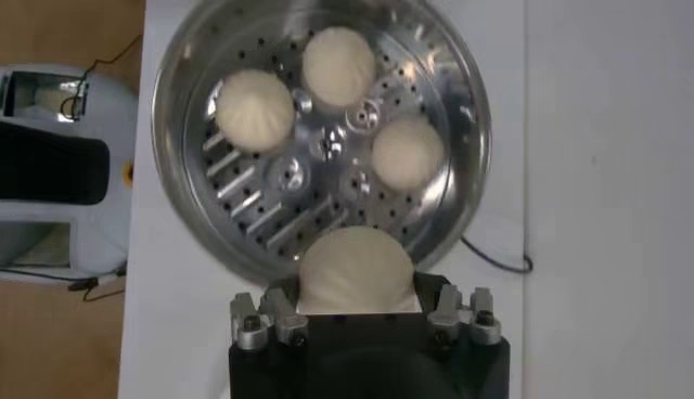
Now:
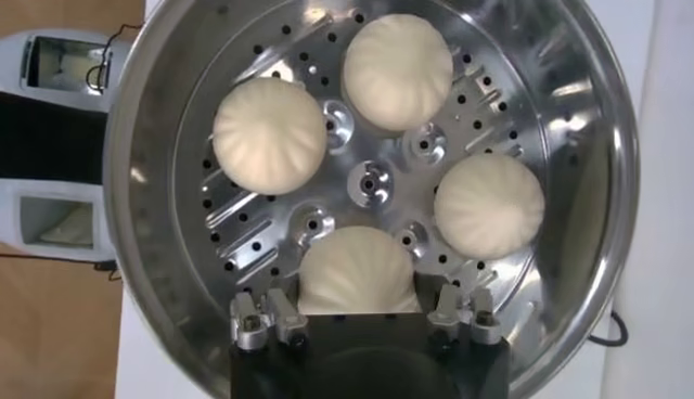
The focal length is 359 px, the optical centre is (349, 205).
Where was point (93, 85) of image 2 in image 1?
[68, 115]
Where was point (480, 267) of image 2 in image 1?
[409, 199]
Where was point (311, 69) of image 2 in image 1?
[281, 67]
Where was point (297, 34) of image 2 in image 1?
[269, 44]
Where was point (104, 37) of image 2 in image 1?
[79, 70]
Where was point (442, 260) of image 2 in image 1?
[382, 196]
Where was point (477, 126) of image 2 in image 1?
[397, 102]
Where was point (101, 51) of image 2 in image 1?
[75, 84]
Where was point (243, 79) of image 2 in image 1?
[232, 76]
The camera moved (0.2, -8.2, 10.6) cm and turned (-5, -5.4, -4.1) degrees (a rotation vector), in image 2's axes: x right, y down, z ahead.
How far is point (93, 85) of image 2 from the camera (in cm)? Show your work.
Match in image 1: (68, 115)
Lens distortion: small
With the camera's turn undone = (68, 115) rotated by (5, 5.4, 4.1) degrees = (120, 70)
Shift in x = 120 - 93 = 27 px
Pixels from centre = 120 - 349 = -229 px
Depth = (focal length * move right - pixels from centre * move ahead) / shift = (359 * 0.2 - (-229) * 10.6) / 27 = (71.8 - (-2427.4)) / 27 = 2499.2 / 27 = 92.6 cm
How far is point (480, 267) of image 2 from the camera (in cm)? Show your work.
Match in image 1: (409, 199)
Lens distortion: small
With the camera's turn undone = (409, 199) rotated by (5, 5.4, 4.1) degrees = (446, 173)
Shift in y = 173 - 267 = -94 px
Pixels from centre = 173 - 205 = -32 px
Depth = (focal length * move down - pixels from centre * move ahead) / shift = (359 * (-8.2) - (-32) * 10.6) / (-94) = (-2943.8 - (-339.2)) / (-94) = -2604.6 / (-94) = 27.7 cm
